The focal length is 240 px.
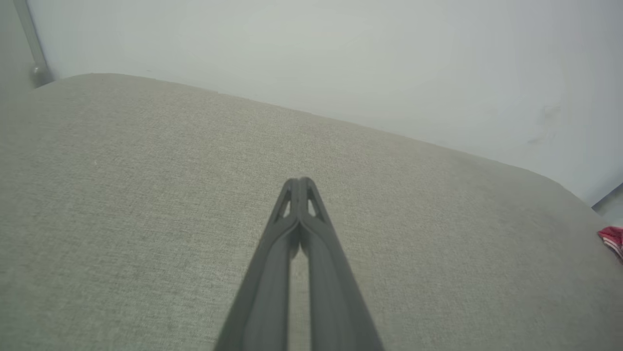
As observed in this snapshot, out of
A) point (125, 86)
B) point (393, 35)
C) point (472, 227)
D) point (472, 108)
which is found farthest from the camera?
point (472, 108)

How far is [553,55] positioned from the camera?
569 mm

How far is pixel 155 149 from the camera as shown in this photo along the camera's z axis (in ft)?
0.87

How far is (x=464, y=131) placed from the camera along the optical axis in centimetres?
69.6

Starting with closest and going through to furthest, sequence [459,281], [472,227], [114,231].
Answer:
[114,231]
[459,281]
[472,227]

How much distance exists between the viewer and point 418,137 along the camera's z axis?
2.313ft

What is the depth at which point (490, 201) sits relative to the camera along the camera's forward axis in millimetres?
356

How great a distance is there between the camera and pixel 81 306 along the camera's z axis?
142 mm

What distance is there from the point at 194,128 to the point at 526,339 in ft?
1.41

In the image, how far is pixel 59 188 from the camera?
198mm

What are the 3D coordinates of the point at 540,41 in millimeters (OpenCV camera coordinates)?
(570, -310, 552)

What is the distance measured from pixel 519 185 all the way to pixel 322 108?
46.7 cm

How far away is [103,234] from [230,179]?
4.55 inches

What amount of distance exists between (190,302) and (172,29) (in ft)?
2.02

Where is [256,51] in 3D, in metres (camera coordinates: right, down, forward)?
(-0.131, -0.278, 0.572)

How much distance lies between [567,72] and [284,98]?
0.76 meters

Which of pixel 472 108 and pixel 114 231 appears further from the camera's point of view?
pixel 472 108

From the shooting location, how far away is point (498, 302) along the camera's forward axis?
22.4 cm

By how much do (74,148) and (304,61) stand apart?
0.48m

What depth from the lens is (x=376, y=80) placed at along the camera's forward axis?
61.1 cm

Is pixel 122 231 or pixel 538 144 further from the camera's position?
pixel 538 144

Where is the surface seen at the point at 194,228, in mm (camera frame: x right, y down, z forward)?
(-99, 53, 201)
